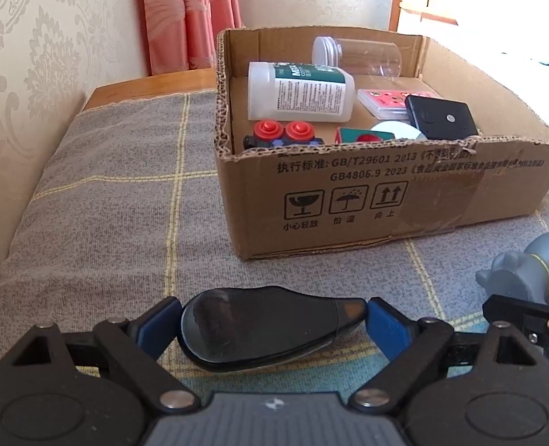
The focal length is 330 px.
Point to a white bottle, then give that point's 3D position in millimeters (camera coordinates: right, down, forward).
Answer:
(298, 91), at (18, -99, 237)

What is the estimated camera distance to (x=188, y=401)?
0.198 ft

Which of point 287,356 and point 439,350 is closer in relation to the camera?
point 439,350

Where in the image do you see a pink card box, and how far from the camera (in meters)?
(385,102), 0.279 meters

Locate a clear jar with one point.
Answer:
[356,56]

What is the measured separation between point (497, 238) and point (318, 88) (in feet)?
0.59

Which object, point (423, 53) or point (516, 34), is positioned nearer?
point (423, 53)

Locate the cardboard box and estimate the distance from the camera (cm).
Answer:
(411, 191), 17.4 cm

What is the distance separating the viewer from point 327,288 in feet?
0.61

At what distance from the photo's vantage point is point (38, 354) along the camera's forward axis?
72 mm

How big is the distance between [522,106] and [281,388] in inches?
11.19

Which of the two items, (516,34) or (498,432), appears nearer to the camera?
(498,432)

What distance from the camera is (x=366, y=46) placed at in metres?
0.31

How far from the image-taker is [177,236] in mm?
208

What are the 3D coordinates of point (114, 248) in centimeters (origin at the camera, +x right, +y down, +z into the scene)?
(-10.6, 1.7, 20.0)

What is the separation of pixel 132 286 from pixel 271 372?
0.312ft

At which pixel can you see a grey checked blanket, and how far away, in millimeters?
(109,213), 216 millimeters

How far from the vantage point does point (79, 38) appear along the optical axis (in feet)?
1.13

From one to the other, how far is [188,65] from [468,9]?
1.17 metres

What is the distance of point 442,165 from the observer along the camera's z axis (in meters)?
0.16

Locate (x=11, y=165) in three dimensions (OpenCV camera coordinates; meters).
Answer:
(-0.227, -0.049, 0.216)

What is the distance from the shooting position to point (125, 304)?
0.18m
